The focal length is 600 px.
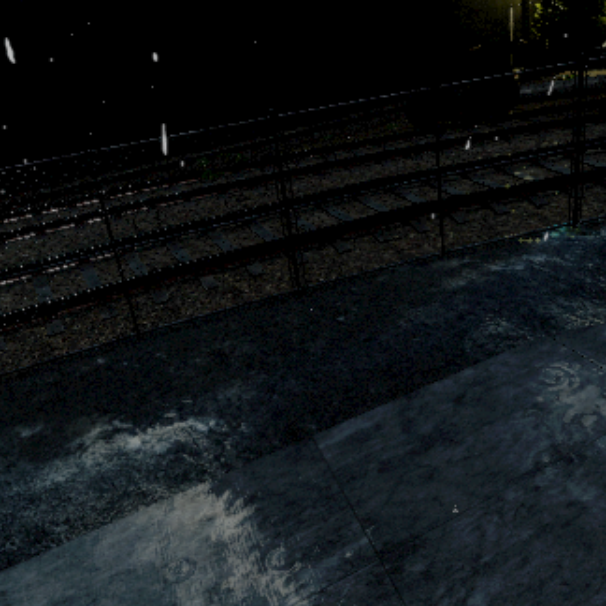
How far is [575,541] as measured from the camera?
10.5ft

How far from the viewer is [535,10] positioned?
28333 mm

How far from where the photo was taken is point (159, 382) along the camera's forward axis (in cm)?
583

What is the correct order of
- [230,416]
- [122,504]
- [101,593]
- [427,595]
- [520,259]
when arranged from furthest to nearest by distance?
[520,259]
[230,416]
[122,504]
[101,593]
[427,595]

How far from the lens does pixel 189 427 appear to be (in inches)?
198

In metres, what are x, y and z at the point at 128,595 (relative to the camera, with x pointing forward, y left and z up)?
(3.28, 0.97, -1.62)

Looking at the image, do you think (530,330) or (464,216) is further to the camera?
(464,216)

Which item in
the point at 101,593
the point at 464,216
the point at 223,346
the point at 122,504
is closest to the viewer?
the point at 101,593

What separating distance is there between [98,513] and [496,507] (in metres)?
2.75

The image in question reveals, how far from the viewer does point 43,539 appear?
4.13 meters

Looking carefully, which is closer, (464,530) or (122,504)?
(464,530)

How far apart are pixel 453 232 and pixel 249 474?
18.1 ft

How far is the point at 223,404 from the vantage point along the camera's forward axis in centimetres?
528

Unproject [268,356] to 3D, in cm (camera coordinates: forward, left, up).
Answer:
(601, 36, -54)

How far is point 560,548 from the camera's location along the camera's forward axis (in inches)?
125

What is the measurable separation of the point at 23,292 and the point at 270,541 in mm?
6557

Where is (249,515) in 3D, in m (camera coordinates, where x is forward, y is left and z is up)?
(3.73, 0.34, -1.33)

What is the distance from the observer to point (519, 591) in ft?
9.72

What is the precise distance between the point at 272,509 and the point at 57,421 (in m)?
2.65

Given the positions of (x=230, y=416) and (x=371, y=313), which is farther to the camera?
(x=371, y=313)

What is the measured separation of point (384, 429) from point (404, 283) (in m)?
3.18

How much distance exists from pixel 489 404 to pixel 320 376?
5.34ft

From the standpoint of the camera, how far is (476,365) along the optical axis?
4960 millimetres
